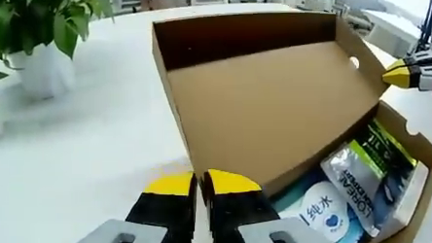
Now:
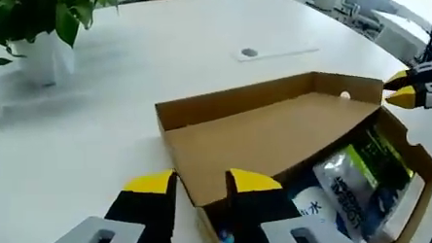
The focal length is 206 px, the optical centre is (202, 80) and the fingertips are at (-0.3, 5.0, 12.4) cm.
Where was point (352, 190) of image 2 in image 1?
[360, 181]
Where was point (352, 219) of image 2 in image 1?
[363, 209]
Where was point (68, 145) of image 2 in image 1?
[72, 157]
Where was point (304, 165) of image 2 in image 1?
[311, 162]
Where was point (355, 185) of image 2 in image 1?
[362, 176]
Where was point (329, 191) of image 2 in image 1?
[338, 185]
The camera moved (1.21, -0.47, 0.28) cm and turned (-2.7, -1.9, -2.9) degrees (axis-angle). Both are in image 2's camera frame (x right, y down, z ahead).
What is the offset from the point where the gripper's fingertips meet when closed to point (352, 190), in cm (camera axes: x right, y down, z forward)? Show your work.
Same point in image 1: (360, 181)
Lens distortion: too large to triangulate
Depth ≈ 15.3 cm
Right of the camera ≈ 16.1 cm
Down from the camera ≈ 11.7 cm
Offset = (right, down, depth) − fingertips = (16.1, 11.7, 15.3) − (-0.3, 5.0, 12.4) = (16.4, 6.7, 2.9) cm
Is that point where the fingertips would close? no
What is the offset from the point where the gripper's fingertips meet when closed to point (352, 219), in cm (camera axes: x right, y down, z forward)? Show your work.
Same point in image 1: (363, 209)
Lens distortion: too large to triangulate
Depth ≈ 13.0 cm
Right of the camera ≈ 15.3 cm
Down from the camera ≈ 14.1 cm
Offset = (right, down, depth) − fingertips = (15.3, 14.1, 13.0) − (-0.3, 5.0, 12.4) = (15.6, 9.1, 0.6) cm
Is that point where the fingertips would close? no
